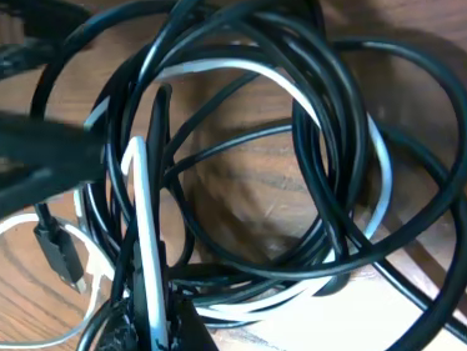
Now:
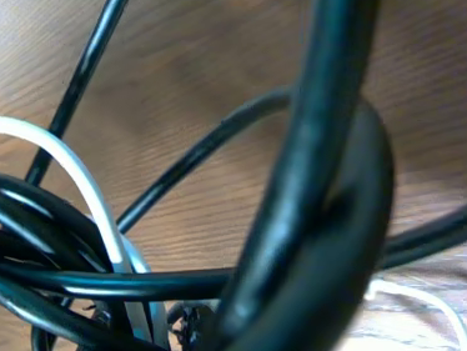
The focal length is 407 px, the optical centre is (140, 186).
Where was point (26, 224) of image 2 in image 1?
moved
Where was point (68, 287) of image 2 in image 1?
moved
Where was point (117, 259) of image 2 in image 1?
moved
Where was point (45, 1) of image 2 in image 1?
out of view
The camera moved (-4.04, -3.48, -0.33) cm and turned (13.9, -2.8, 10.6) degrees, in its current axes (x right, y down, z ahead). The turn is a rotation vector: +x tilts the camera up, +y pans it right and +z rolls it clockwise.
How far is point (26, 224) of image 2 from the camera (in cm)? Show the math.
In image 1: it moved, so can't triangulate
Depth ≈ 9.0 cm
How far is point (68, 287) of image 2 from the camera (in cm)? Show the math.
In image 1: it moved, so can't triangulate
Depth ≈ 8.7 cm
